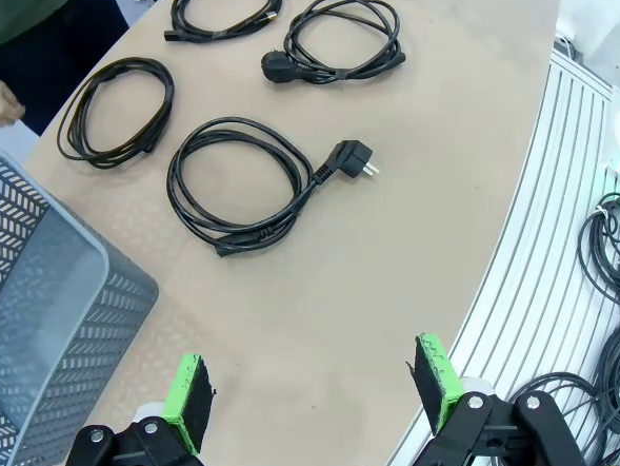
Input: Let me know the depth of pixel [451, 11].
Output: 19.2in.
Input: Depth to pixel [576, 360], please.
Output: 19.4in.
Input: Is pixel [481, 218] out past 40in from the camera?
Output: No.
